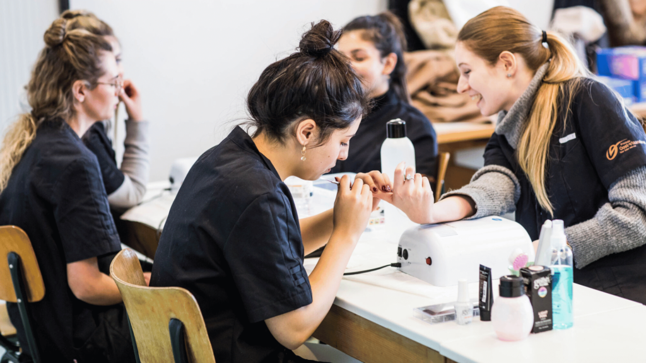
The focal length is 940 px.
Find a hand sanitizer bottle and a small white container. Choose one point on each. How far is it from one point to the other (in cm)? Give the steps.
Hand sanitizer bottle: at (561, 278), depth ≈ 147.6 cm
Small white container: at (512, 311), depth ≈ 141.8 cm
Difference in the image plane ≈ 9.9 cm
Depth difference = 147.6 - 141.8 = 5.8 cm
Distance = √(difference in the image plane² + depth difference²) = √(9.9² + 5.8²) = 11.5 cm
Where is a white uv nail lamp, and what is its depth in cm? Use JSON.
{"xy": [462, 249], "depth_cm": 167.1}
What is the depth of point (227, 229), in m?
1.519
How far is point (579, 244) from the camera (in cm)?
183.6
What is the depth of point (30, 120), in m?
2.026
